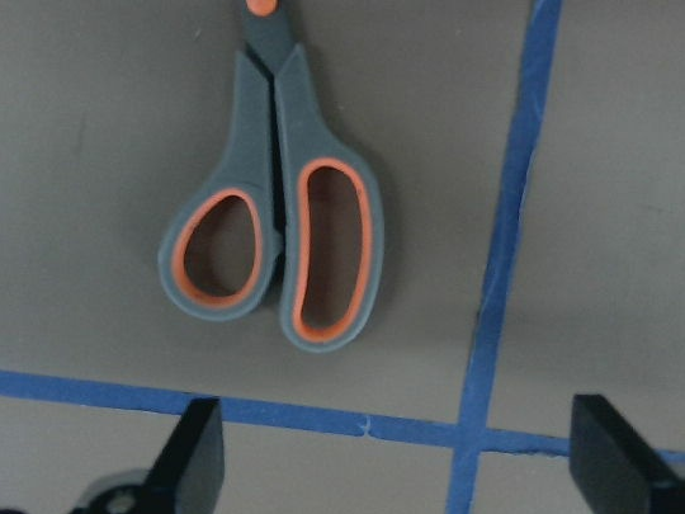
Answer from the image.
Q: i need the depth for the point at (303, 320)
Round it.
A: 21 centimeters
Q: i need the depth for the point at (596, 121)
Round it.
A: 20 centimeters
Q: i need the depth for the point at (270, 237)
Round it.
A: 20 centimeters
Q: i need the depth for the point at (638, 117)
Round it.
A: 20 centimeters
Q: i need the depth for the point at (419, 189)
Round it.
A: 21 centimeters
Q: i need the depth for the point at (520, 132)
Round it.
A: 20 centimeters
